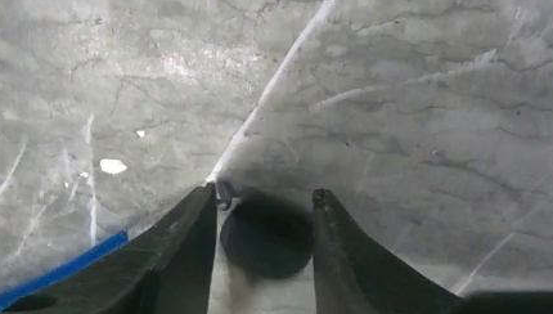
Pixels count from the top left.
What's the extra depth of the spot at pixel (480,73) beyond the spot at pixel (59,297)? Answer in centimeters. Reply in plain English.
The extra depth of the spot at pixel (480,73) over the spot at pixel (59,297) is 5.6 centimeters.
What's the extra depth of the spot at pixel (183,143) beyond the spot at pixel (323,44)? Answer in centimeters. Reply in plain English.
The extra depth of the spot at pixel (183,143) over the spot at pixel (323,44) is 2.1 centimeters.
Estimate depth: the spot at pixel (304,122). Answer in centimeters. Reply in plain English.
From the lens, the spot at pixel (304,122) is about 14.8 centimeters away.
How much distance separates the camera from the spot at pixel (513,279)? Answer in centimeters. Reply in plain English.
From the lens, the spot at pixel (513,279) is about 15.6 centimeters away.
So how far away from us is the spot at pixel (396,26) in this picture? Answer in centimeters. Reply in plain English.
In camera coordinates, the spot at pixel (396,26) has a depth of 13.2 centimeters.
